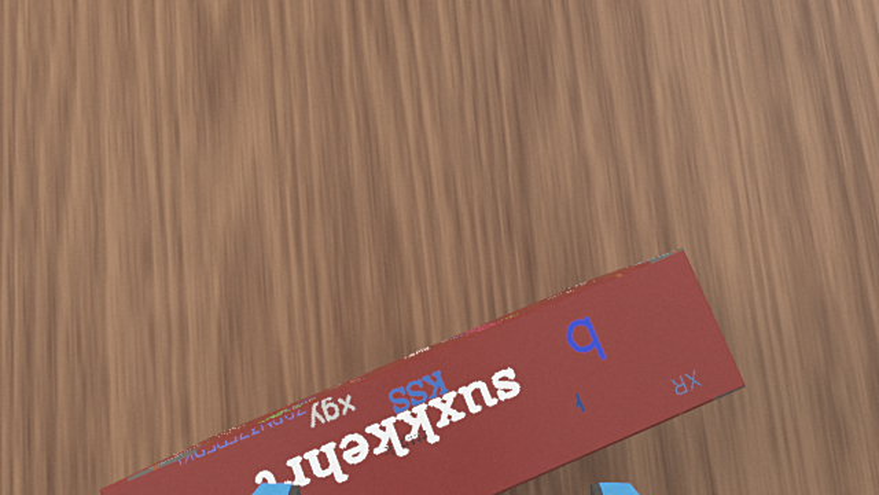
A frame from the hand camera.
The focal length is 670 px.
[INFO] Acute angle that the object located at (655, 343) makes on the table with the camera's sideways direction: 22°
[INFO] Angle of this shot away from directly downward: 8°
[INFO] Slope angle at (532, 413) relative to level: 0°
